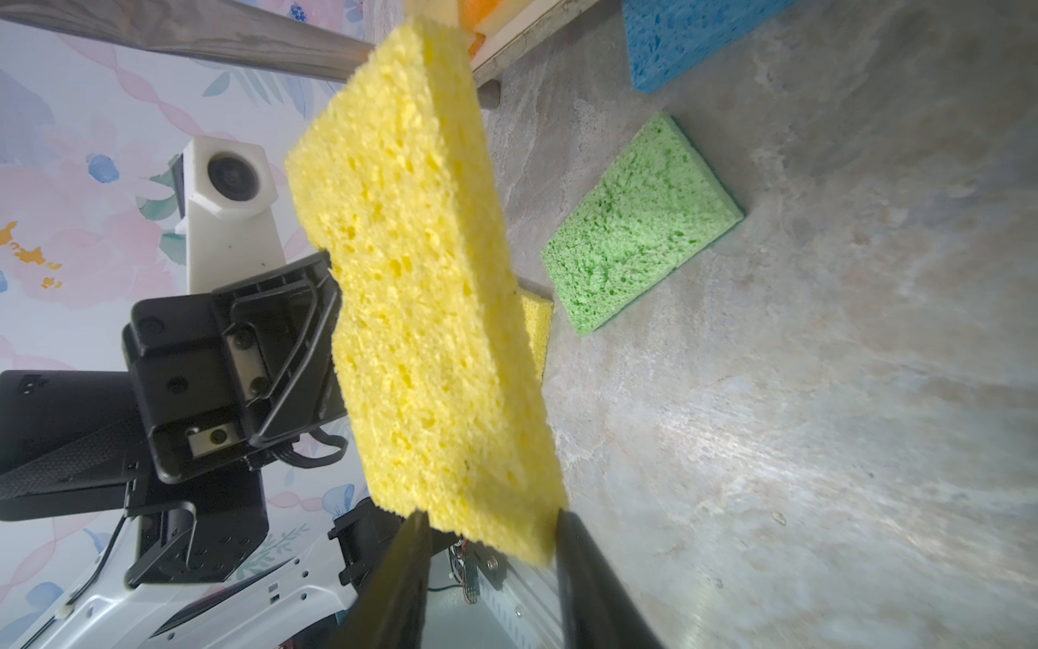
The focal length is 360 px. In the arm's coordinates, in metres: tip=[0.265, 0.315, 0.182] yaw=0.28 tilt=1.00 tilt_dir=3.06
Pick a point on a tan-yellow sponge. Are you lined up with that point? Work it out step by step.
Tan-yellow sponge: at (391, 172)
Where the gripper would land if lowered vertically: (752, 396)
Error right in the image ≈ -0.020 m
Error up in the image ≈ 0.085 m
Image right, in the arm's axes = (cos(yaw), sin(yaw)) = (cos(0.28), sin(0.28)) = (0.961, 0.276)
Image up, in the arm's axes = (-sin(yaw), cos(yaw)) = (-0.276, 0.961)
Move = error right * image right + error up * image up = -0.020 * (0.961, 0.276) + 0.085 * (-0.276, 0.961) = (-0.043, 0.076) m
Goal = tip + move = (0.265, 0.315) + (-0.043, 0.076) = (0.222, 0.391) m
Distance to move = sqrt((-0.043)^2 + 0.076^2) = 0.087 m
Lined up (within 0.02 m)? 0.087 >= 0.02, so no
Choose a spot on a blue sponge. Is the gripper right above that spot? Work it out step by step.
Blue sponge: at (676, 30)
Where the gripper would land if lowered vertically: (752, 396)
Error right in the image ≈ -0.041 m
Error up in the image ≈ 0.171 m
Image right, in the arm's axes = (cos(yaw), sin(yaw)) = (cos(0.28), sin(0.28)) = (0.961, 0.276)
Image up, in the arm's axes = (-sin(yaw), cos(yaw)) = (-0.276, 0.961)
Move = error right * image right + error up * image up = -0.041 * (0.961, 0.276) + 0.171 * (-0.276, 0.961) = (-0.087, 0.153) m
Goal = tip + move = (0.265, 0.315) + (-0.087, 0.153) = (0.178, 0.468) m
Distance to move = sqrt((-0.087)^2 + 0.153^2) = 0.176 m
Lined up (within 0.02 m)? 0.176 >= 0.02, so no
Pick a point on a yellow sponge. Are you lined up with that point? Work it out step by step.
Yellow sponge: at (538, 307)
Where the gripper would land if lowered vertically: (752, 396)
Error right in the image ≈ -0.145 m
Error up in the image ≈ 0.030 m
Image right, in the arm's axes = (cos(yaw), sin(yaw)) = (cos(0.28), sin(0.28)) = (0.961, 0.276)
Image up, in the arm's axes = (-sin(yaw), cos(yaw)) = (-0.276, 0.961)
Move = error right * image right + error up * image up = -0.145 * (0.961, 0.276) + 0.030 * (-0.276, 0.961) = (-0.148, -0.011) m
Goal = tip + move = (0.265, 0.315) + (-0.148, -0.011) = (0.117, 0.304) m
Distance to move = sqrt((-0.148)^2 + (-0.011)^2) = 0.148 m
Lined up (within 0.02 m)? 0.148 >= 0.02, so no
